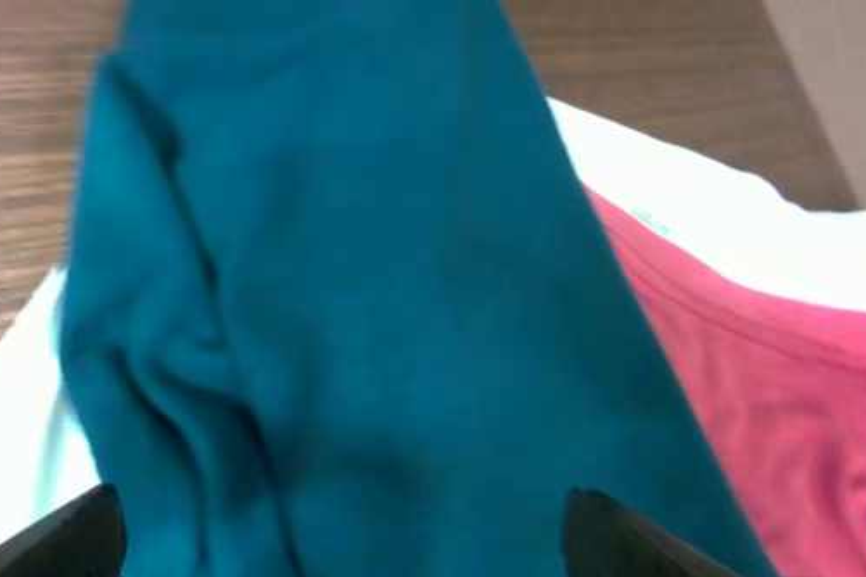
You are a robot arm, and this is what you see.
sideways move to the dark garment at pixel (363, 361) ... right by 0.002 m
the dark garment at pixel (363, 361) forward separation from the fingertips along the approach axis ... 0.067 m
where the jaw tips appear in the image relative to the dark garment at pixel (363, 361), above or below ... below
